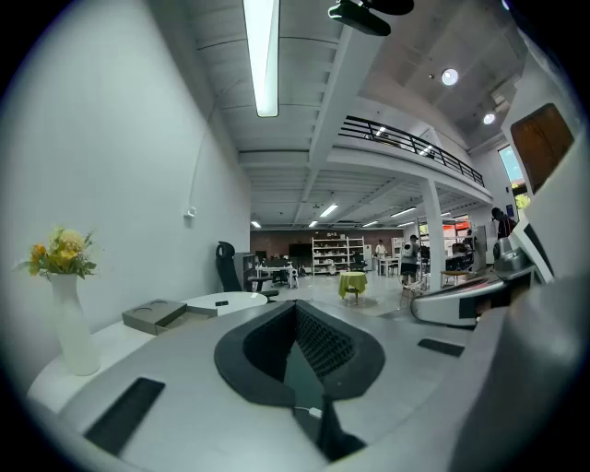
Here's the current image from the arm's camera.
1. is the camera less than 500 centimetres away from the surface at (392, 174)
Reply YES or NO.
YES
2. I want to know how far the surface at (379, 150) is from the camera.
I'd say 190.7 centimetres.
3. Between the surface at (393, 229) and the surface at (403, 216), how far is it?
approx 87.2 centimetres
